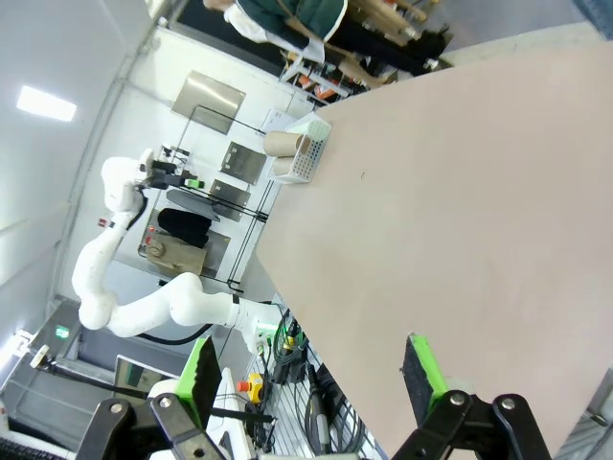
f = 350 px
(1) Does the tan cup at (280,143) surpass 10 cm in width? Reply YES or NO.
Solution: NO
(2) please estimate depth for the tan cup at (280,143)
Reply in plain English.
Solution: Along the camera's viewing axis, the tan cup at (280,143) is 1.019 m out.
